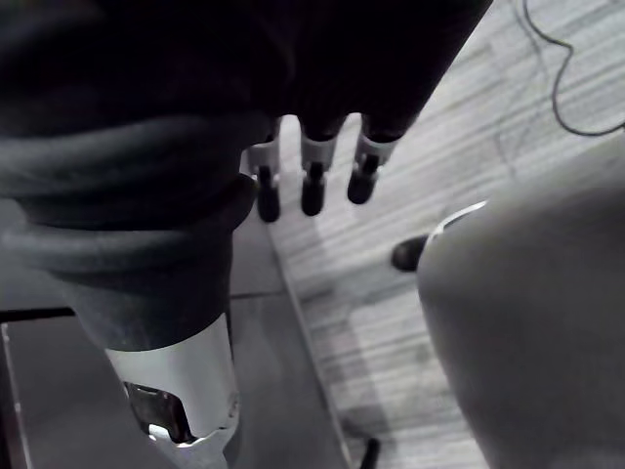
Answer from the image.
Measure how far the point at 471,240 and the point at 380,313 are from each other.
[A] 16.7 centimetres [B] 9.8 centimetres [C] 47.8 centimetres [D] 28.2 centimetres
C
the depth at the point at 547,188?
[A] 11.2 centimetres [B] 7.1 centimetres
A
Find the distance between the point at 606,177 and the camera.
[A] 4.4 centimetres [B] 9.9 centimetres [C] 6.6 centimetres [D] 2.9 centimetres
B
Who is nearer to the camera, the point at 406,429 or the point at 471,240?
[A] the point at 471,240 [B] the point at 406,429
A
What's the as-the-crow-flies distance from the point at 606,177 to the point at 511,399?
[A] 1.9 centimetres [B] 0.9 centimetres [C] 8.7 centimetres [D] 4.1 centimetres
C
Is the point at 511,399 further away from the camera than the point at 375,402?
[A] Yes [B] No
B
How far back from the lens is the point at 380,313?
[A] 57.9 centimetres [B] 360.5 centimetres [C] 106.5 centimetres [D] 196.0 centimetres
A
